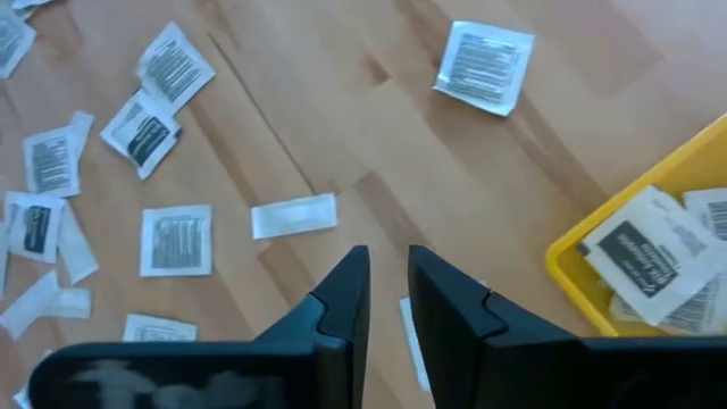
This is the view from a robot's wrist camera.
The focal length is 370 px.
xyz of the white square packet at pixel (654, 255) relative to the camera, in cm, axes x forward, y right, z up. (18.8, 15.0, -2.7)
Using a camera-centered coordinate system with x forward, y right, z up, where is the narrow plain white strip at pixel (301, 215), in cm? (25.0, -4.0, -0.9)
